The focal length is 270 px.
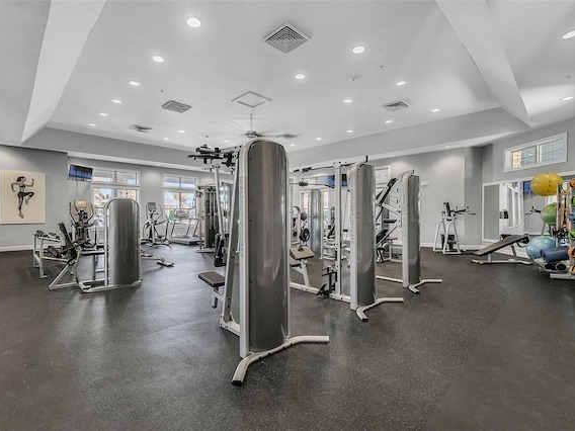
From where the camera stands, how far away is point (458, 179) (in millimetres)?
8721

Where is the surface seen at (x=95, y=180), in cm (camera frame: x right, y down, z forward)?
(-740, -135, 1015)

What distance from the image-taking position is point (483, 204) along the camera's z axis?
8.62m

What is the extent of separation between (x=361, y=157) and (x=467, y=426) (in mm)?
8776

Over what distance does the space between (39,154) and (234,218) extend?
10.0m

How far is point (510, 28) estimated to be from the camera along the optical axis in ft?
11.0

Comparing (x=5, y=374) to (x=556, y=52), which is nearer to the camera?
(x=5, y=374)

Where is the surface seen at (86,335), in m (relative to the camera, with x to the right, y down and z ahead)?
(-1.99, 1.19, 2.61)

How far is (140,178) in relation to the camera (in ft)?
36.0

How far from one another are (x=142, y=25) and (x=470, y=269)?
7.24 meters

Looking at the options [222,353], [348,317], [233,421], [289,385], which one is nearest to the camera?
[233,421]

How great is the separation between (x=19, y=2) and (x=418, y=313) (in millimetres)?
5306

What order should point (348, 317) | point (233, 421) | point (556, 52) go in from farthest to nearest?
point (556, 52), point (348, 317), point (233, 421)

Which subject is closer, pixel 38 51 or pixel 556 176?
pixel 38 51

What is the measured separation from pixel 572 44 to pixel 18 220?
43.3ft

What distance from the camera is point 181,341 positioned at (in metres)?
2.52

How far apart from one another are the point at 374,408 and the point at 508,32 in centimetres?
447

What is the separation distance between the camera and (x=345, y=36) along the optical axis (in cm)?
384

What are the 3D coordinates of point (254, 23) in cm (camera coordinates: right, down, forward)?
(-44, -255, 355)

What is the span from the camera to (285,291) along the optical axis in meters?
2.34

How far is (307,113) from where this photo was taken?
23.3 feet

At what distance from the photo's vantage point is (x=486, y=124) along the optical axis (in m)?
7.02

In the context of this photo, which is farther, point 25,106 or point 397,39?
point 25,106
